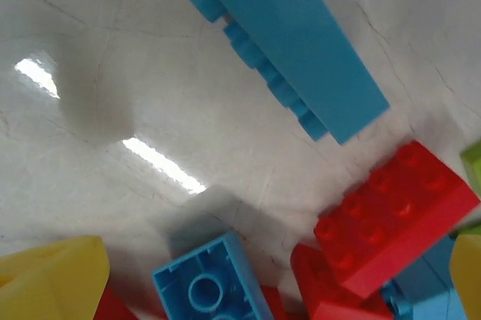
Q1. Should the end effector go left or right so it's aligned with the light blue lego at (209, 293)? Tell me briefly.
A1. Hmm, left.

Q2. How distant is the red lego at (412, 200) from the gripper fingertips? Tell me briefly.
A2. Approximately 6.8 centimetres.

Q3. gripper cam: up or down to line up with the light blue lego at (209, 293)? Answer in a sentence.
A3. Shift down, then it points at the light blue lego at (209, 293).

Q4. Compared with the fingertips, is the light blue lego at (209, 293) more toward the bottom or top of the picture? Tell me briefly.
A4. The light blue lego at (209, 293) is closer to the bottom edge than the fingertips.

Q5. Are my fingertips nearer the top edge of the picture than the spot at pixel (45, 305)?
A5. Yes.

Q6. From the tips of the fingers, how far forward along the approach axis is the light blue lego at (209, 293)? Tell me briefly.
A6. 2.1 centimetres in the pointing direction.

